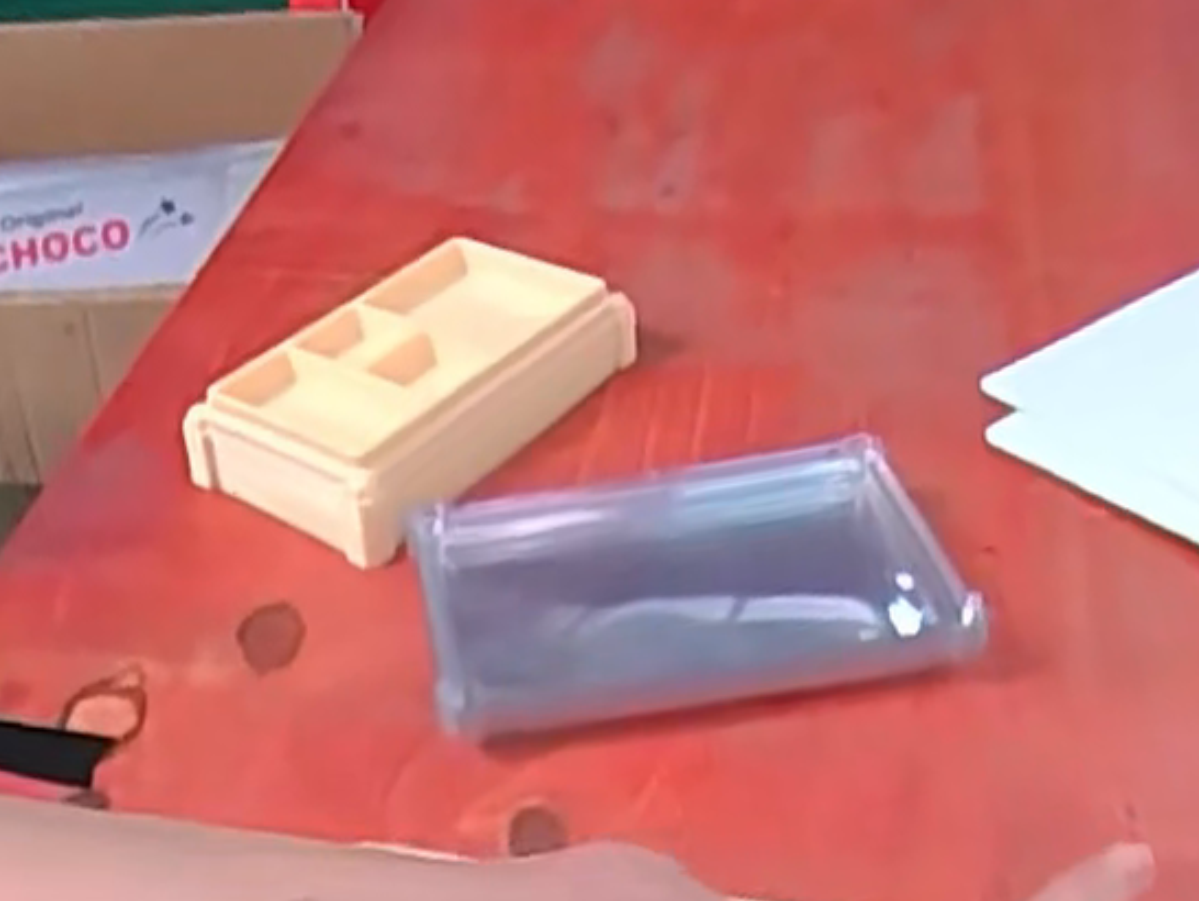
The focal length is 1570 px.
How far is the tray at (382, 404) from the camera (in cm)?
51.3
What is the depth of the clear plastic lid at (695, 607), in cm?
43.7
